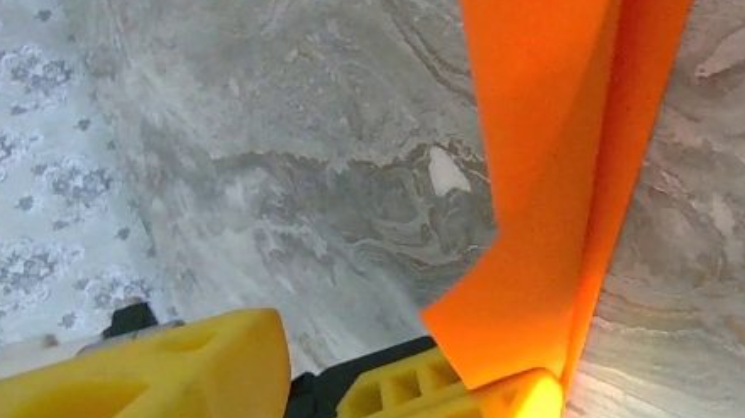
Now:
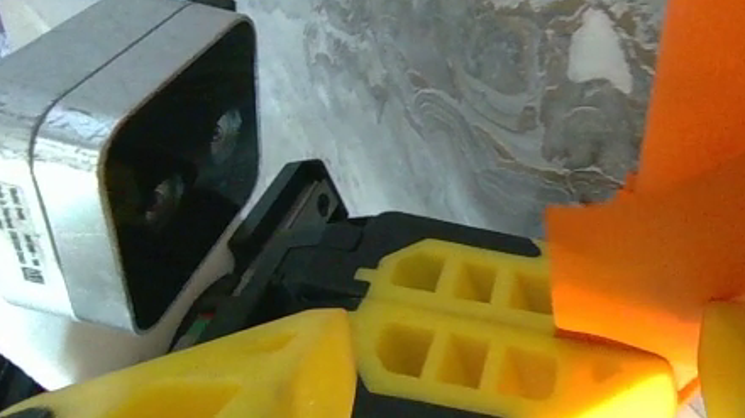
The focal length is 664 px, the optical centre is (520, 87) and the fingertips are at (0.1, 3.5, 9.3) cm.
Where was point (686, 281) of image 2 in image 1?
[529, 308]
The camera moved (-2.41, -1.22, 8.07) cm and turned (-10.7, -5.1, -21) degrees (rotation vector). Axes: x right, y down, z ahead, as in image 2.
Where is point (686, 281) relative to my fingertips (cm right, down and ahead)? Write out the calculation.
Same point in image 1: (529, 308)
Lens distortion: small
Without the rotation = (529, 308) rotated by (10.7, 5.1, 21) degrees = (531, 179)
Parallax in x = 531 - 686 = -155 px
Pixels from centre = 531 - 520 = 11 px
Depth = (focal length * move right - pixels from centre * move ahead) / parallax = (664 * (-2.41) - 11 * 8.07) / (-155) = (-1600.24 - 88.77) / (-155) = -1689.01 / (-155) = 10.9 cm
Right of the camera = (x - centre x) * depth / focal length = (686 - 520) * 10.9 / 664 = 2.7 cm
Down from the camera = (y - centre y) * depth / focal length = (281 - 87) * 10.9 / 664 = 3.2 cm
From the fingertips = (right, down, depth) - fingertips = (2.7, 3.2, 10.9) - (0.1, 3.5, 9.3) = (2.6, -0.3, 1.6) cm
Would closing now pinch that exact spot? no
